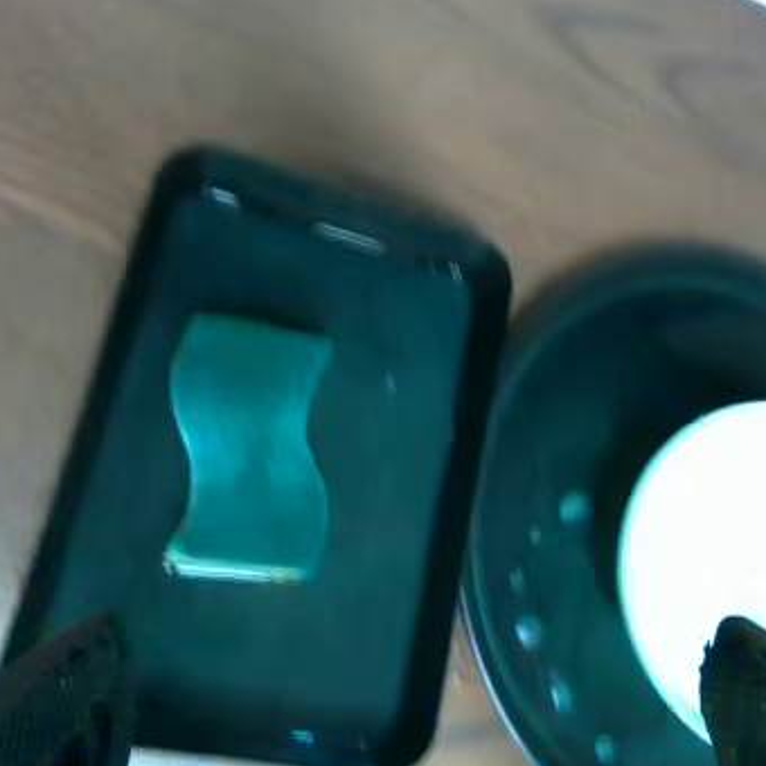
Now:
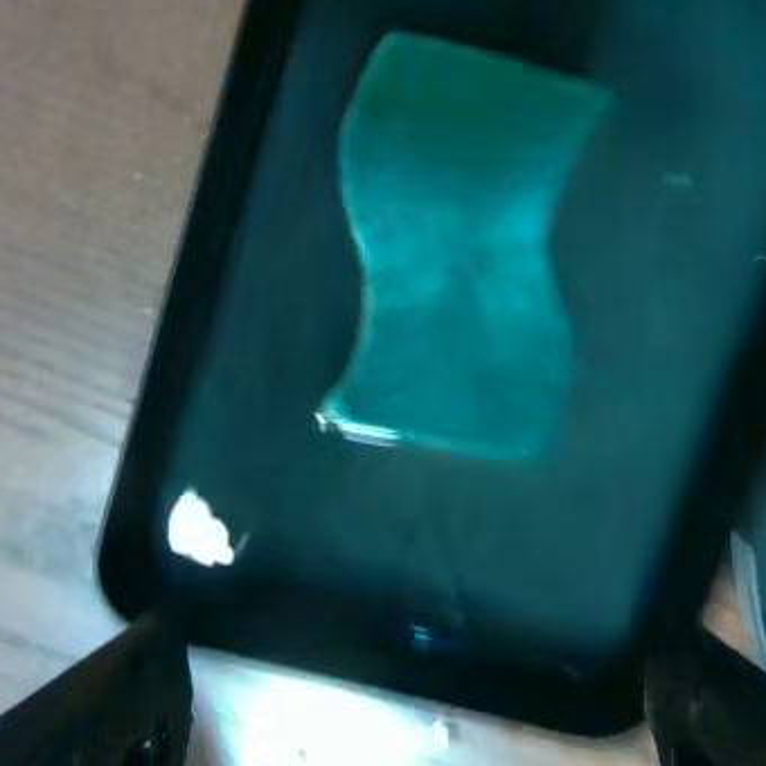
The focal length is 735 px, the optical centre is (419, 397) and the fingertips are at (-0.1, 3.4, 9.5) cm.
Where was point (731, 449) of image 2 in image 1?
[445, 558]
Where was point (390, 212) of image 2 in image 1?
[206, 422]
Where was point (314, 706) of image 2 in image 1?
out of view
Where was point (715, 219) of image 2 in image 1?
[411, 411]
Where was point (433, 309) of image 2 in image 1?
[238, 479]
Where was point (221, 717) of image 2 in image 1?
out of view
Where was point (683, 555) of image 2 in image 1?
[426, 638]
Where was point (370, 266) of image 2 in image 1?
[193, 458]
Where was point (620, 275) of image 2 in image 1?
[358, 453]
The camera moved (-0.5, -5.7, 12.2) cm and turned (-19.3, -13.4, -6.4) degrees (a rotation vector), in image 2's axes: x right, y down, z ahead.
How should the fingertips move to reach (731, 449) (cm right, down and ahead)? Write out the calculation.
Match in image 1: (445, 558)
Lens distortion: small
With the camera's turn undone = (445, 558) rotated by (19.3, 13.4, 6.4) degrees = (616, 320)
Disparity in y = 320 - 449 = -129 px
Pixels from centre = 320 - 397 = -77 px
Depth = (focal length * move down - pixels from centre * move ahead) / disparity = (735 * (-5.7) - (-77) * 12.2) / (-129) = (-4189.5 - (-939.4)) / (-129) = -3250.1 / (-129) = 25.2 cm
Right of the camera = (x - centre x) * depth / focal length = (731 - 419) * 25.2 / 735 = 10.7 cm
Down from the camera = (y - centre y) * depth / focal length = (449 - 397) * 25.2 / 735 = 1.8 cm
Offset = (right, down, depth) - fingertips = (10.7, 1.8, 25.2) - (-0.1, 3.4, 9.5) = (10.8, -1.6, 15.7) cm
If I closed now, would that point be between the fingertips? no
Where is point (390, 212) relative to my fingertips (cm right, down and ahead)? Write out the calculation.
Match in image 1: (206, 422)
Lens distortion: small
With the camera's turn undone = (206, 422) rotated by (19.3, 13.4, 6.4) degrees = (391, 156)
Disparity in y = 156 - 212 = -56 px
Pixels from centre = 156 - 397 = -241 px
Depth = (focal length * move down - pixels from centre * move ahead) / disparity = (735 * (-5.7) - (-241) * 12.2) / (-56) = (-4189.5 - (-2940.2)) / (-56) = -1249.3 / (-56) = 22.3 cm
Right of the camera = (x - centre x) * depth / focal length = (390 - 419) * 22.3 / 735 = -0.9 cm
Down from the camera = (y - centre y) * depth / focal length = (212 - 397) * 22.3 / 735 = -5.6 cm
Offset = (right, down, depth) - fingertips = (-0.9, -5.6, 22.3) - (-0.1, 3.4, 9.5) = (-0.8, -9.0, 12.8) cm
If I closed now, would that point be between the fingertips? no
